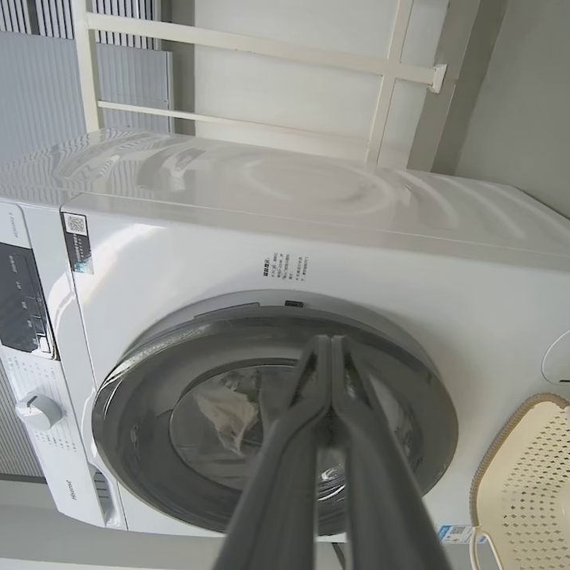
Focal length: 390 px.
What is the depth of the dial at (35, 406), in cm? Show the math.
Physical size ~ 5.5 cm
Endpoints: (27, 393), (49, 428)
Apparent size = sqrt((49 - 27)**2 + (428 - 393)**2) = 41 px
Distance = focal length * physical size / apparent size = 390 * 5.5 / 41 = 52.3 cm
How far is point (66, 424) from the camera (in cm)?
51.7
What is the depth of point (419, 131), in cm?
111.5
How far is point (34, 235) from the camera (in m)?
0.386
